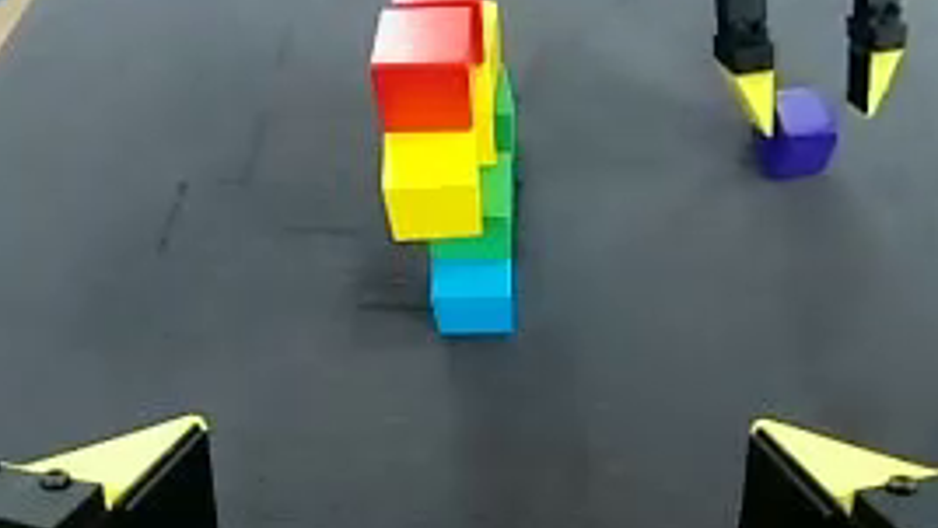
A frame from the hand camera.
1. Suppose a light puff of air blows the purple cube at (x=803, y=145) slightly toward the camera's left. Do the purple cube at (x=803, y=145) and the yellow cube at (x=428, y=173) end up further apart or closer together?
Closer together.
2. In a horizontally flipped copy of this photo, is the red cube at (x=428, y=43) to the right or left of the purple cube at (x=803, y=145)?
Right.
3. If y grows downward from the top of the photo, does the yellow cube at (x=428, y=173) have a bigger y than the blue cube at (x=467, y=284)?
No.
